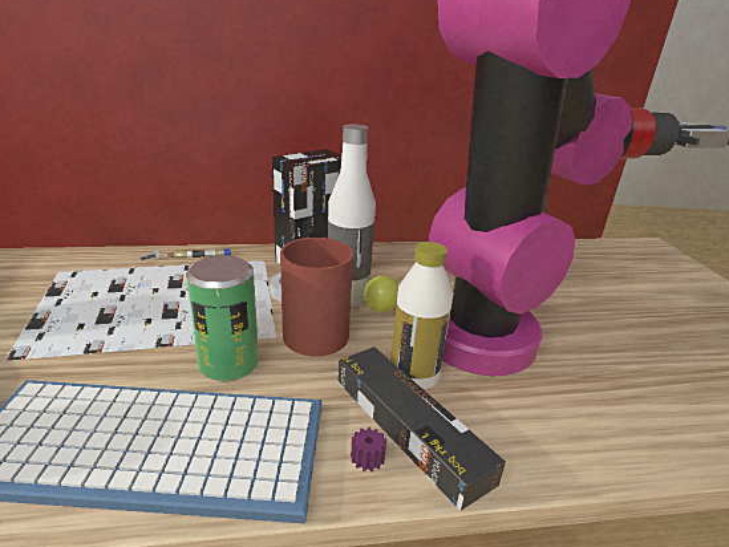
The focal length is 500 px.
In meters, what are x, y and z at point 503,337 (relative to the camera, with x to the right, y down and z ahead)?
(0.159, 0.074, 0.568)

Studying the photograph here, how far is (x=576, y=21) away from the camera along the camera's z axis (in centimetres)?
39.5

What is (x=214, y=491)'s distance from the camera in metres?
0.384

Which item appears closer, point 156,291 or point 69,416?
point 69,416

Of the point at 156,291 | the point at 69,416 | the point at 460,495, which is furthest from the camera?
the point at 156,291

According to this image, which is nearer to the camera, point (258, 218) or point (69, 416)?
point (69, 416)

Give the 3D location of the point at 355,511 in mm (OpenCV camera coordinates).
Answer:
(-7, 194, 396)

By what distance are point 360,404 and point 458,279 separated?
181mm

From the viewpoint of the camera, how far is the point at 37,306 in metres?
0.629

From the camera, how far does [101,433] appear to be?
16.87 inches

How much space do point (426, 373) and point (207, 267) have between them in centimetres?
25.1

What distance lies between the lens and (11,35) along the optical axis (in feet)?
2.557

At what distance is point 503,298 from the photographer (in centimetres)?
50.6

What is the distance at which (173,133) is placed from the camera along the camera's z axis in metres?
0.887

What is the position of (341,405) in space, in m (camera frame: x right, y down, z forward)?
(-0.023, 0.136, 0.503)

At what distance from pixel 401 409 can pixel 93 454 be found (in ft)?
0.885

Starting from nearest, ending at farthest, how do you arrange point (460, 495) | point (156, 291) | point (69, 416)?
point (460, 495) < point (69, 416) < point (156, 291)

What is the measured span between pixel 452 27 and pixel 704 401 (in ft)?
1.544

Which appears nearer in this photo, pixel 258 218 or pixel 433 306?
pixel 433 306

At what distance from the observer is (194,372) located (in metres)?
0.534

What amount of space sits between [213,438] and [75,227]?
69.6 cm

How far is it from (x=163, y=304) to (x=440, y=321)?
0.374 m

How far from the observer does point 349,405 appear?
504 millimetres
